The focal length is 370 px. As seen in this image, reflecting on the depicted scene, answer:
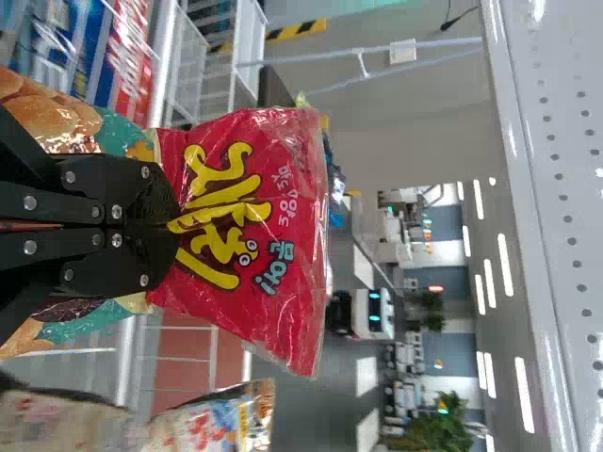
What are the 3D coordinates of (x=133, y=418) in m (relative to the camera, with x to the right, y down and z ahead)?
(-0.111, 0.126, 0.237)

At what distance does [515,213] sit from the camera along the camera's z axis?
26.4 centimetres

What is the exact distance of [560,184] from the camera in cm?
26.1

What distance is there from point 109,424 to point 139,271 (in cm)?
14.7

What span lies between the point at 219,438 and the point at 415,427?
759.7 centimetres

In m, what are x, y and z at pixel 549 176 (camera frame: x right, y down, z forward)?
(0.176, -0.034, 0.265)

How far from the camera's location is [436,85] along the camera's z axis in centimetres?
160.6

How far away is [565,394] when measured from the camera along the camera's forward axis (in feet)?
0.74

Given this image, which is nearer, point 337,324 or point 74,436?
point 74,436

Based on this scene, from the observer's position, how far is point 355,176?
2.11 metres

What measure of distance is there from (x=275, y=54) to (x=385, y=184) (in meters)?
0.95

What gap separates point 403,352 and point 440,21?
6.70 m

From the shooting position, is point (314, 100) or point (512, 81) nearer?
point (512, 81)

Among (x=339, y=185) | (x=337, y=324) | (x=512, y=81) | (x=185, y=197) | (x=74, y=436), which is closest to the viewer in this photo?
(x=185, y=197)

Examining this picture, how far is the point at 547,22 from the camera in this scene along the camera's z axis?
0.29 meters

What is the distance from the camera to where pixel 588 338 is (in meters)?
0.23

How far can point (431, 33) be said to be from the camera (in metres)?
1.67

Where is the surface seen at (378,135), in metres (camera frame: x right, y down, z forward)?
(0.343, -0.421, 1.758)

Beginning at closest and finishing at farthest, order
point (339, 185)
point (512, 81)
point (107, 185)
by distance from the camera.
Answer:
point (107, 185), point (512, 81), point (339, 185)

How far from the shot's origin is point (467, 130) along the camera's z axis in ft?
5.53

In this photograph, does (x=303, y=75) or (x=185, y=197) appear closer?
(x=185, y=197)

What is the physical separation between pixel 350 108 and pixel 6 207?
1.76 meters

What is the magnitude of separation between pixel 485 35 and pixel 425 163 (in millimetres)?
1717
